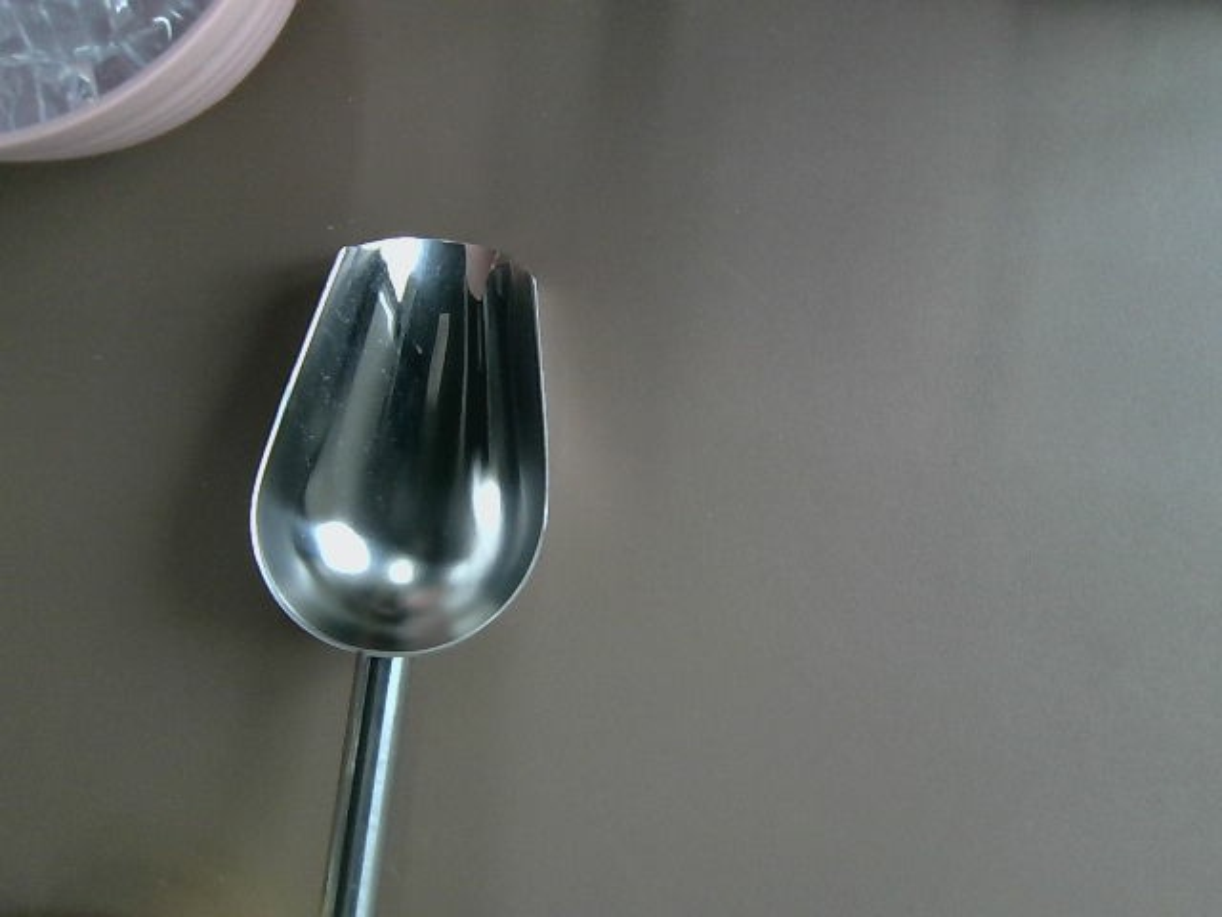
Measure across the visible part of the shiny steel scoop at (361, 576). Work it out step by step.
True span ≈ 8.8 cm
Endpoints: (262, 576), (527, 576)
Apparent span = 527 - 262 = 265 px
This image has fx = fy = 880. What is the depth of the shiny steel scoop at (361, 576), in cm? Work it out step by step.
Distance from the camera = focal length * true span / apparent span = 880 * 8.8 / 265 = 29.2 cm
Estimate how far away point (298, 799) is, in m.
0.342
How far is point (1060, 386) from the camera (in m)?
0.337
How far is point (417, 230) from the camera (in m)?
0.331
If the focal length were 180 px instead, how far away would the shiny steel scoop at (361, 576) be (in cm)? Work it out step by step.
Distance from the camera = focal length * true span / apparent span = 180 * 8.8 / 265 = 6.0 cm
